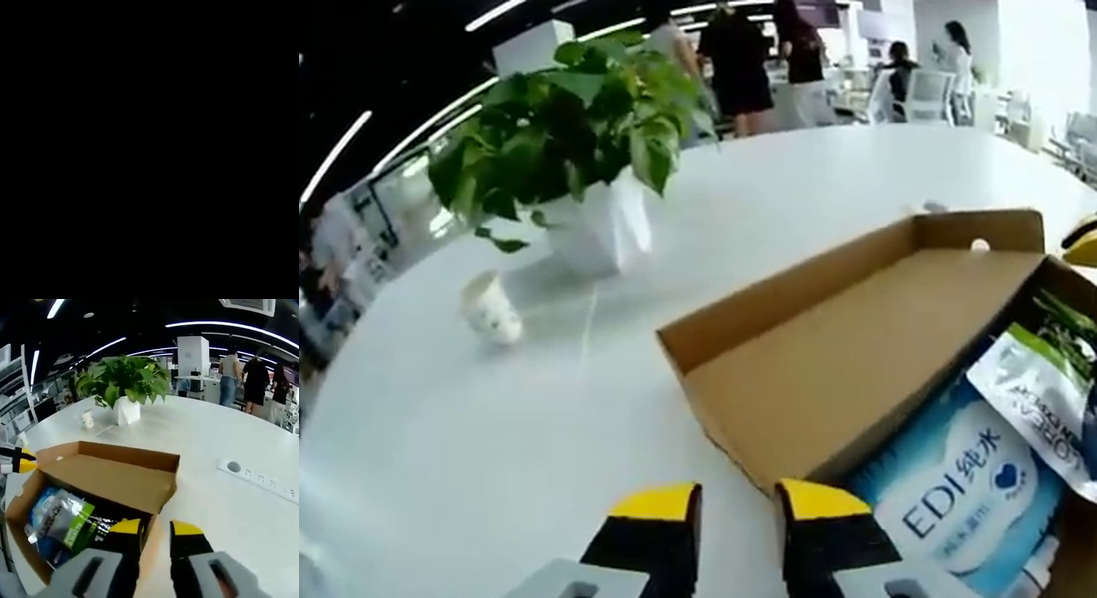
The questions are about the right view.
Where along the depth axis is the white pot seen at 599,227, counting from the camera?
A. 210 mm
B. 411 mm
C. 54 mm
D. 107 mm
B.
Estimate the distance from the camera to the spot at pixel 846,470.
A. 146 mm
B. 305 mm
A.
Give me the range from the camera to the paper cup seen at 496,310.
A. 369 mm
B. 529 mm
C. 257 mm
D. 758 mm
A.
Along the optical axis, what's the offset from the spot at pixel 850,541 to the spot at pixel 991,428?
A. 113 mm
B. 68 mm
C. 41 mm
B.
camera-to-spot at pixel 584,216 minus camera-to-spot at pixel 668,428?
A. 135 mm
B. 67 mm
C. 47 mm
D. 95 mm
A.
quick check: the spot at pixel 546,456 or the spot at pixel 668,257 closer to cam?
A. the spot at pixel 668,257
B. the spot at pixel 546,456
B.
